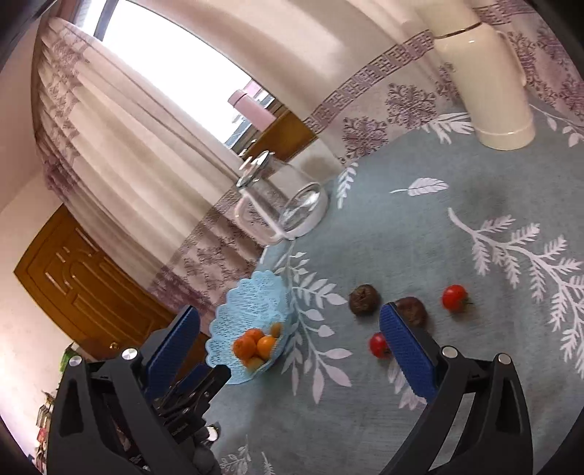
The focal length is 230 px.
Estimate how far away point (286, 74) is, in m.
0.429
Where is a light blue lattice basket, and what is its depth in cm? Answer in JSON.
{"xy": [258, 302], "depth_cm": 44.2}
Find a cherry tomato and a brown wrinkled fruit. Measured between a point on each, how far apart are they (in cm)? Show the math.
Cherry tomato: pixel (455, 296), depth ≈ 16.5 cm
Brown wrinkled fruit: pixel (364, 299), depth ≈ 25.8 cm
Difference across the image ≈ 6.8 cm
Depth difference = 25.8 − 16.5 = 9.3 cm
Distance = √(difference across the image² + depth difference²) = √(6.8² + 9.3²) = 11.5 cm
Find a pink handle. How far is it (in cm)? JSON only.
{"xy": [258, 233], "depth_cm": 51.0}
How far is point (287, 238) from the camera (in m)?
0.544
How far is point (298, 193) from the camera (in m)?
0.548
